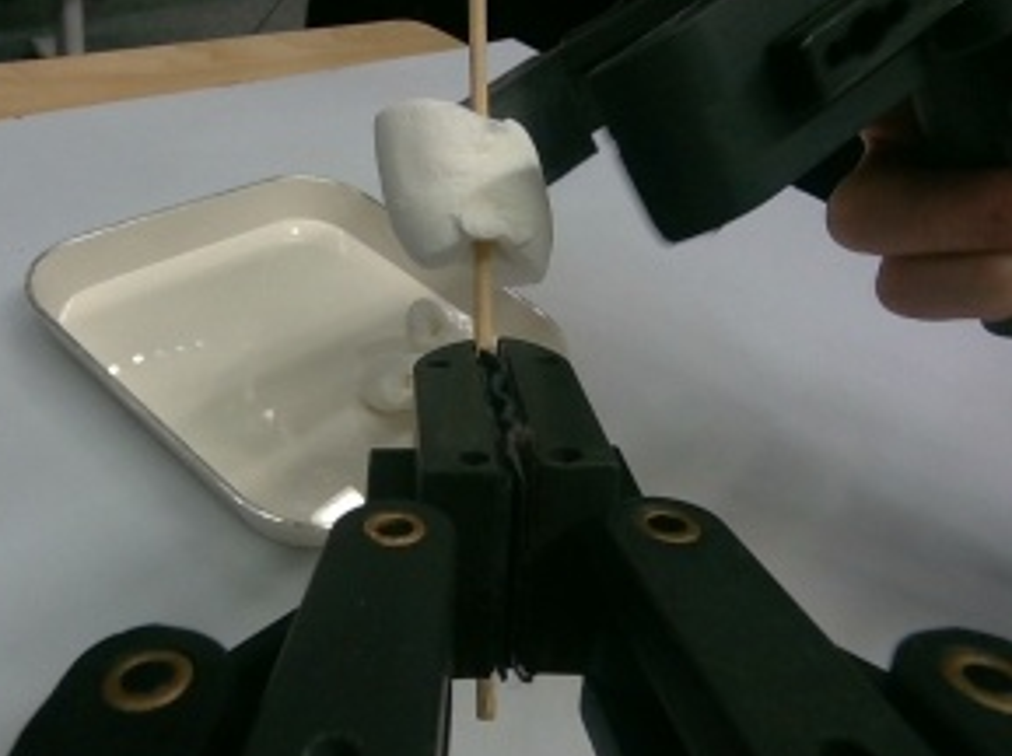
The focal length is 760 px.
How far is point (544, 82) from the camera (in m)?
0.165
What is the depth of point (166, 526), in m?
0.212
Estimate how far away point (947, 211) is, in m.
0.165
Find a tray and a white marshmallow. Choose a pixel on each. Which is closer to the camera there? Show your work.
Tray: at (131, 260), depth ≈ 28.2 cm
White marshmallow: at (460, 187), depth ≈ 14.0 cm
Compare the depths: 14.0 < 28.2
Closer: white marshmallow
